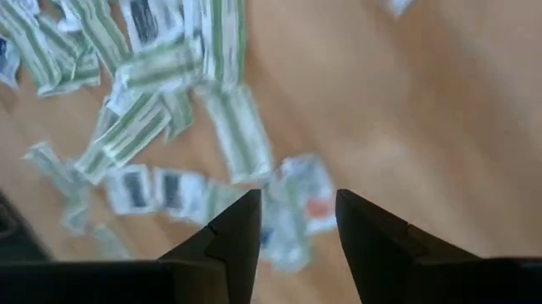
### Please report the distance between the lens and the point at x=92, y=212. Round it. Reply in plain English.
The camera is 31 centimeters from the point at x=92, y=212.

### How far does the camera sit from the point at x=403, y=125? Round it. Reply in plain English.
Its depth is about 19 centimeters.

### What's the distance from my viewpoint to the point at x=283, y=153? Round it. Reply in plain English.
Maybe 22 centimeters.

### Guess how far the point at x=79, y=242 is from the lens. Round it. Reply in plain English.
The depth is 34 centimeters.

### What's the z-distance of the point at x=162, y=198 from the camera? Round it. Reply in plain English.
It's roughly 27 centimeters from the lens.

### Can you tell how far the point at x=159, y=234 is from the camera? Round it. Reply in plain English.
Maybe 29 centimeters.

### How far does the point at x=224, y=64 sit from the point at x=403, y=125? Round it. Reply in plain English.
I get 14 centimeters.

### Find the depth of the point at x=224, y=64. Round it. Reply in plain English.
21 centimeters from the camera.

